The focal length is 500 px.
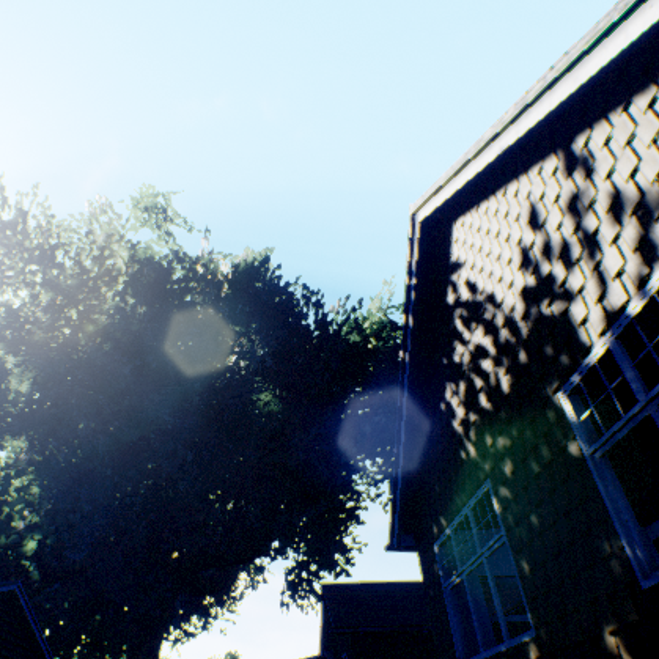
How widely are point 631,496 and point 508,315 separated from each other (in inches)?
275

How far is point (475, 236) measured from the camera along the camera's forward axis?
8139 mm

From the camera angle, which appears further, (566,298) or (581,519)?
(566,298)

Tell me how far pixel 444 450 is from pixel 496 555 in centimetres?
318

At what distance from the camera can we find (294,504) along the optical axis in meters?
30.8

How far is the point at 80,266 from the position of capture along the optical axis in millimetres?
22354

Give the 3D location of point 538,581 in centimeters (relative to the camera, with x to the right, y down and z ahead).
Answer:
(247, 302, 600)

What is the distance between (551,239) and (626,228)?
119 cm

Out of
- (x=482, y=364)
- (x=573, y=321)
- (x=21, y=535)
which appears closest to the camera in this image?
(x=573, y=321)

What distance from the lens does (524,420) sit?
6496 mm

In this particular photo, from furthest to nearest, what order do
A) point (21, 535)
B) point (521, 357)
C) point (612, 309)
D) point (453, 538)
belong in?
point (21, 535) > point (453, 538) > point (521, 357) > point (612, 309)

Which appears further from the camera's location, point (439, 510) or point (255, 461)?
point (255, 461)

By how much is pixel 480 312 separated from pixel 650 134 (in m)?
3.44

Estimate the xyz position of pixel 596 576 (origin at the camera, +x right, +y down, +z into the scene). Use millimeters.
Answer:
(2616, 2457, 5031)

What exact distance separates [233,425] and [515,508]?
1954 centimetres

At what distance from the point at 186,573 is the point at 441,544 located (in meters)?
20.3

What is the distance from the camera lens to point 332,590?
2048 centimetres

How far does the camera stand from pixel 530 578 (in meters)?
6.17

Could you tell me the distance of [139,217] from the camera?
29.6 meters

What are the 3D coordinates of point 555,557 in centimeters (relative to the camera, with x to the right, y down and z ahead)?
(252, 258, 570)

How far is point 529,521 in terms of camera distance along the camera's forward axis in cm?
627

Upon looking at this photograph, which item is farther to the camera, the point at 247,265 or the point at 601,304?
the point at 247,265

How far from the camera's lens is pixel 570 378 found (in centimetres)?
561
